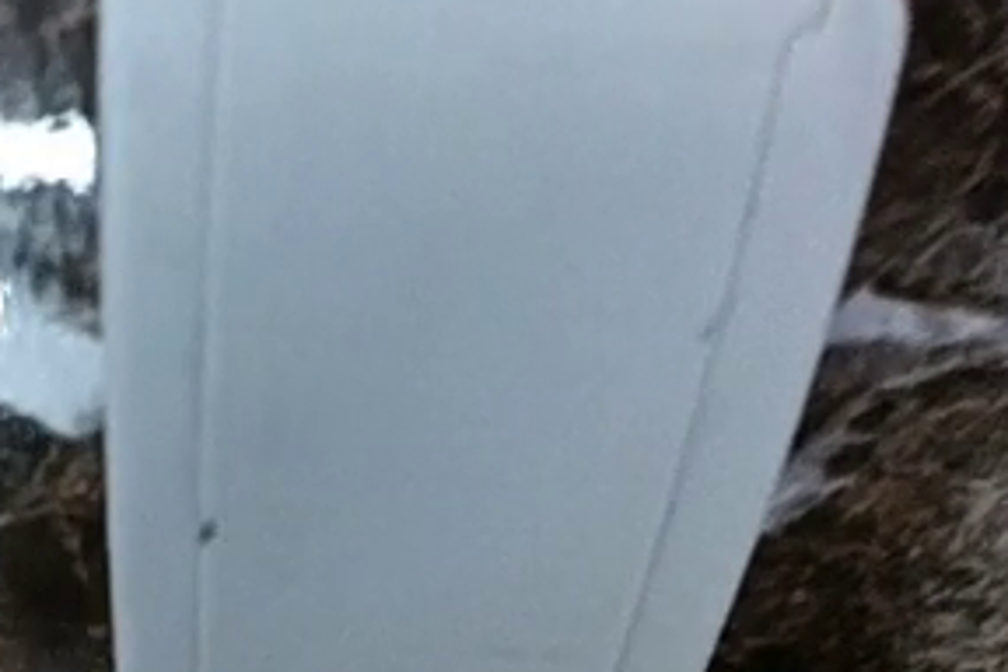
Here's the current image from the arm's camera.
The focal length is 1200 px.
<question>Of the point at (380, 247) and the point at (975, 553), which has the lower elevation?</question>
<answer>the point at (975, 553)</answer>
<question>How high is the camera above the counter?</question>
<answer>~2.7 in</answer>
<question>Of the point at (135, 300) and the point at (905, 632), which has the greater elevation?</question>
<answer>the point at (135, 300)</answer>
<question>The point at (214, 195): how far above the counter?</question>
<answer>~0.8 in</answer>
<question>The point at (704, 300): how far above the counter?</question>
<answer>~0.8 in</answer>
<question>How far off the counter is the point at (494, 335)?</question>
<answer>~0.8 in</answer>
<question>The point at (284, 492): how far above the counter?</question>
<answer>~0.8 in</answer>
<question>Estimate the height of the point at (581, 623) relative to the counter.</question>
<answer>~0.8 in</answer>
